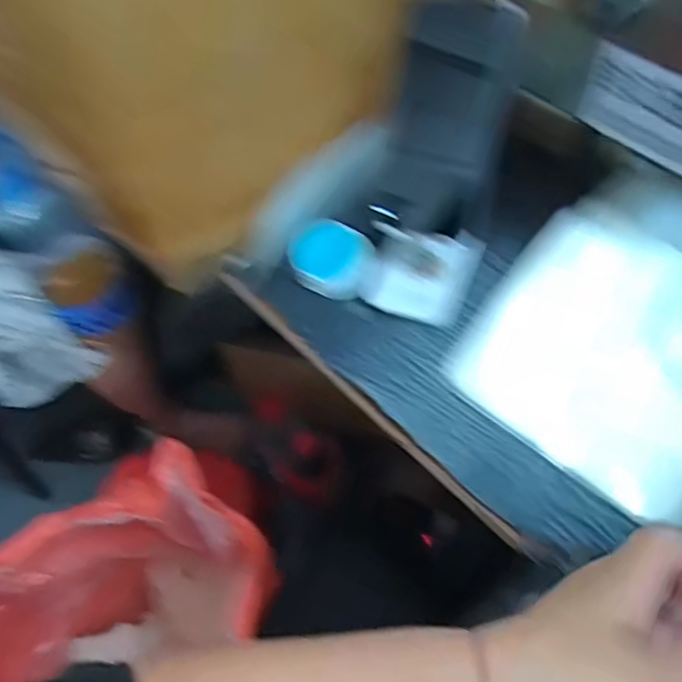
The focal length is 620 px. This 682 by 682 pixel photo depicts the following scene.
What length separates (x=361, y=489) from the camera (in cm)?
88.7

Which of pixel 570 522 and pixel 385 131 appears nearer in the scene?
pixel 570 522

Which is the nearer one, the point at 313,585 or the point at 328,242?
the point at 328,242

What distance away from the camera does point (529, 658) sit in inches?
11.13

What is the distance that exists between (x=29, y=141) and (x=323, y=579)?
65.2 centimetres

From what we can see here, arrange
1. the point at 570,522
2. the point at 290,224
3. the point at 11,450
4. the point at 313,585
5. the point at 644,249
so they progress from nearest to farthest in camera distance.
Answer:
1. the point at 570,522
2. the point at 644,249
3. the point at 290,224
4. the point at 313,585
5. the point at 11,450

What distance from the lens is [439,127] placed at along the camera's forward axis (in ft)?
1.561

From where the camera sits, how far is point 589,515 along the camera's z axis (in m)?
0.396

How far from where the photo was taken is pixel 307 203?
0.516 metres

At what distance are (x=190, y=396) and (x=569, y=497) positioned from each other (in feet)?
2.949

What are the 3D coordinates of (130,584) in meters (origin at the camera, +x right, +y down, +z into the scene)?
(-0.301, 0.349, 0.863)

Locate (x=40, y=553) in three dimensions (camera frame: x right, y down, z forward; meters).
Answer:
(-0.282, 0.200, 0.570)

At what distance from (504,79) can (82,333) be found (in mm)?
528

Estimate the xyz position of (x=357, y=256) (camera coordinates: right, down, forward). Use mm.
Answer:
(14, -71, 533)

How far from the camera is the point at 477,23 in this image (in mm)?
429

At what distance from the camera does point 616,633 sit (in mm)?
274

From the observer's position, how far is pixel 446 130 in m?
0.476

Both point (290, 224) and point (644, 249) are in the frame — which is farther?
point (290, 224)

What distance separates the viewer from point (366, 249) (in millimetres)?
538

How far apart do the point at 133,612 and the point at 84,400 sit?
0.427 m

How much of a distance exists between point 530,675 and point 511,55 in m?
0.390

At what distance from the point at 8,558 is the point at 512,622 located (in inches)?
18.43

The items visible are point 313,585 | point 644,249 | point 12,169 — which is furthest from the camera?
point 313,585
